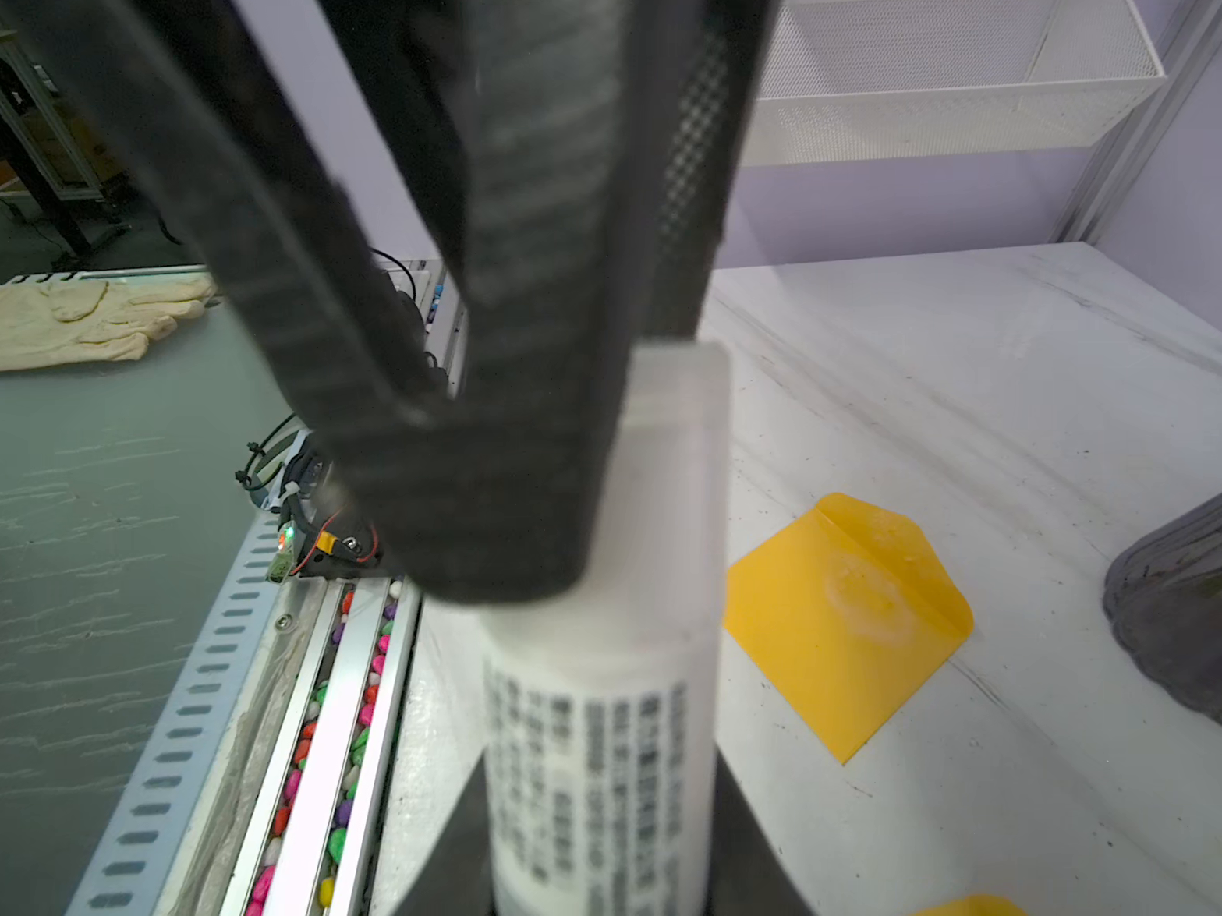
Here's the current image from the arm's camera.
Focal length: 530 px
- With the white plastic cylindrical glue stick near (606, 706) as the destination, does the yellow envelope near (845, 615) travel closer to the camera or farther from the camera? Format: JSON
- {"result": "closer"}
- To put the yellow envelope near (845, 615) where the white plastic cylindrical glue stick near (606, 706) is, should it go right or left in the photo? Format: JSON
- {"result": "left"}
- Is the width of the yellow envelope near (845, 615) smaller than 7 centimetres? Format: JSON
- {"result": false}
